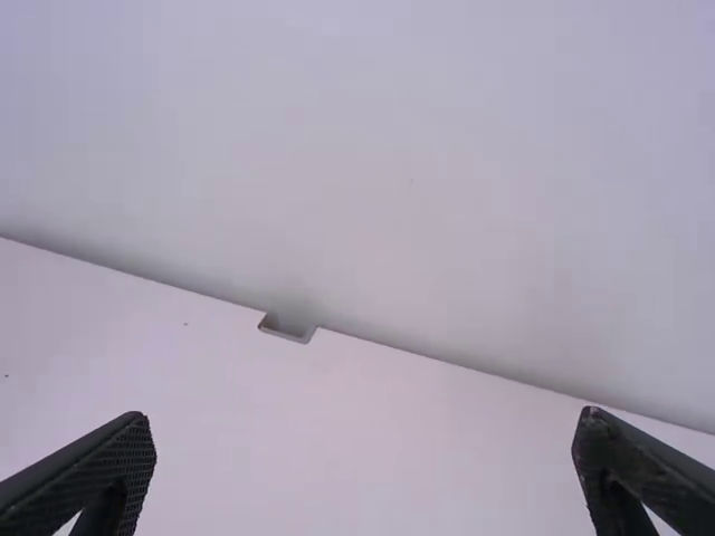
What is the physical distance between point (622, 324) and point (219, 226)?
0.440 metres

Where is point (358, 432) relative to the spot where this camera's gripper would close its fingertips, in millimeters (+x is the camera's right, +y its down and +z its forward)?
(-1, 116, 318)

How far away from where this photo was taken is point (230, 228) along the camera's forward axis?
510 mm

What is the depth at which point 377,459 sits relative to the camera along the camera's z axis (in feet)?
1.286

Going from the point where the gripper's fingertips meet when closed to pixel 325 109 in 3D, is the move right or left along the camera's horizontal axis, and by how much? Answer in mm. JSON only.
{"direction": "left", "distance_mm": 31}

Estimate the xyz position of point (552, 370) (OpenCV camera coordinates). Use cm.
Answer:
(21.1, 10.6, 47.6)

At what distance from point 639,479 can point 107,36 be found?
524 millimetres

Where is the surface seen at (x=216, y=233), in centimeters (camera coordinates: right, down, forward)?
(-17.0, -4.7, 52.2)

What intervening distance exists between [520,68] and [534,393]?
1.049 feet

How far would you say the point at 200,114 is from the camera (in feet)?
1.432

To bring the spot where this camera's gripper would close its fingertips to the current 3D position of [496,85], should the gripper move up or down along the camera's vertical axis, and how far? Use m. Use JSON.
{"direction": "up", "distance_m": 0.181}

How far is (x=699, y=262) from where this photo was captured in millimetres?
364

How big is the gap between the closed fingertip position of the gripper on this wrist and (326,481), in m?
0.313

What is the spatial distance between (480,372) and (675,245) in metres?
0.237

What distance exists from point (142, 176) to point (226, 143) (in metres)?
0.134

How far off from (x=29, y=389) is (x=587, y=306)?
549 mm

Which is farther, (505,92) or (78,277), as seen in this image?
(78,277)

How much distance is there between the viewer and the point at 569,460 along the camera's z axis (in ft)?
1.321

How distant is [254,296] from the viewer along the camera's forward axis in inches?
22.05

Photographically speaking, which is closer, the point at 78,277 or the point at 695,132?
the point at 695,132

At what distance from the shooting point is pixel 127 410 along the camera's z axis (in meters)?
0.414

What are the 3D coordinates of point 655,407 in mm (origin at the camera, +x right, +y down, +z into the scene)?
(314, 142, 459)

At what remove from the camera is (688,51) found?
29.1cm

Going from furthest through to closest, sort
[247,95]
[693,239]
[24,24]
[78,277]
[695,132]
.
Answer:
1. [78,277]
2. [24,24]
3. [247,95]
4. [693,239]
5. [695,132]

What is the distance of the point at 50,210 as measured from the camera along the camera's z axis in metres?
0.594

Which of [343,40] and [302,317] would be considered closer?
[343,40]

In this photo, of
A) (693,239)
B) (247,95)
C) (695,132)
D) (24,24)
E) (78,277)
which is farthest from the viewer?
(78,277)
